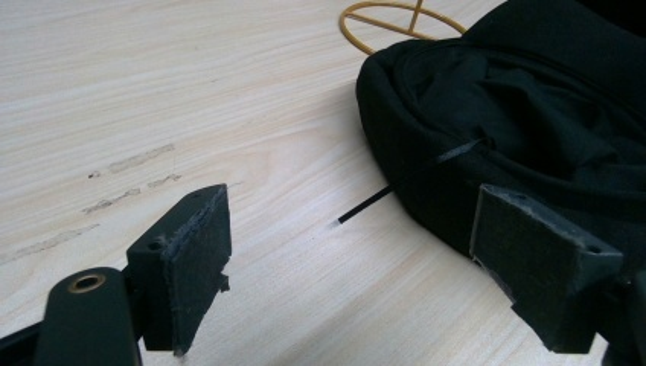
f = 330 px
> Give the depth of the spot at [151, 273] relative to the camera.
Approximately 2.6 in.
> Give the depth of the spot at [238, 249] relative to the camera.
Approximately 7.1 in.
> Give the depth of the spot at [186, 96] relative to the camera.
Approximately 10.0 in.
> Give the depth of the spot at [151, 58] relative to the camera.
Approximately 11.0 in.
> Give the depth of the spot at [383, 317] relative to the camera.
Approximately 6.5 in.
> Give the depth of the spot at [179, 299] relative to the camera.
Approximately 2.7 in.
